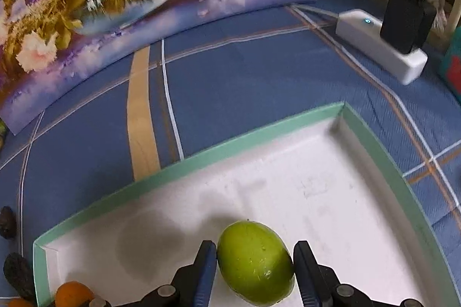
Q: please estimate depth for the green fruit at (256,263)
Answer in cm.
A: 10.5 centimetres
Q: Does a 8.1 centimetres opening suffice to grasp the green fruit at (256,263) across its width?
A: yes
